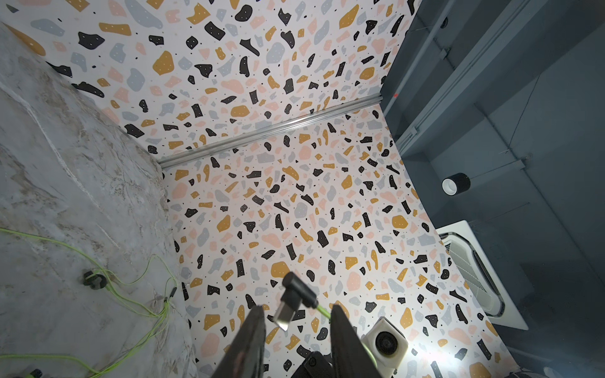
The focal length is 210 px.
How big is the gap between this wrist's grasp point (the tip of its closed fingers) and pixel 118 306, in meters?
0.465

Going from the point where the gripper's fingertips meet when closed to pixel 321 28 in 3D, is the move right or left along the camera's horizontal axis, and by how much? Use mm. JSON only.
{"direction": "right", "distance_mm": 65}

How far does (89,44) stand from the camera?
1.400ft

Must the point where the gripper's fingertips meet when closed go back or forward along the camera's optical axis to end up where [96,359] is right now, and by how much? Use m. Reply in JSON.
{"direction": "forward", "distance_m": 0.226}

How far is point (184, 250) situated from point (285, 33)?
707 millimetres

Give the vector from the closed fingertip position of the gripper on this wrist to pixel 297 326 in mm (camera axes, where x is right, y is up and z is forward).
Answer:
(-5, -365, 633)

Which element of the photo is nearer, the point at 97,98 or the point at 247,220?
the point at 97,98

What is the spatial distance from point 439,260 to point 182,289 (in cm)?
96.5

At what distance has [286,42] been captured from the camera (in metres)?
0.591

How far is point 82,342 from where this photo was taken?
31.0cm

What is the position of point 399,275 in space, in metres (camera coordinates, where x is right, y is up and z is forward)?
(0.386, -0.284, 0.817)

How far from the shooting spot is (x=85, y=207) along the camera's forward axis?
386 mm

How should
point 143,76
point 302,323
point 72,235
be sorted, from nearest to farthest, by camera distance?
point 72,235 → point 143,76 → point 302,323

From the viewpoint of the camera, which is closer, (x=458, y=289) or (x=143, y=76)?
(x=143, y=76)

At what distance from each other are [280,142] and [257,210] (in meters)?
0.289

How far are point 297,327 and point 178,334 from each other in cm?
36.6

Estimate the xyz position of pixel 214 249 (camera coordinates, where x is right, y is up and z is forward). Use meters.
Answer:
(-0.298, -0.175, 0.752)

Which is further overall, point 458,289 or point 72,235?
point 458,289

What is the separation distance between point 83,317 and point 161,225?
1.117 feet

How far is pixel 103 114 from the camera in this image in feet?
1.721

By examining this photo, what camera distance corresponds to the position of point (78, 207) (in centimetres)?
37.3

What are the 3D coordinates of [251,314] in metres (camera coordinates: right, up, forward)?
(-0.019, -0.045, 0.086)

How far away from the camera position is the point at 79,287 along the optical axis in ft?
1.080

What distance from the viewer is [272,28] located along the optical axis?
0.542m

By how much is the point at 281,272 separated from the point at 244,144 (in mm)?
494

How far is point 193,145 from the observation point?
79.0 cm

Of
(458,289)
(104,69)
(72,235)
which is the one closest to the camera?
(72,235)
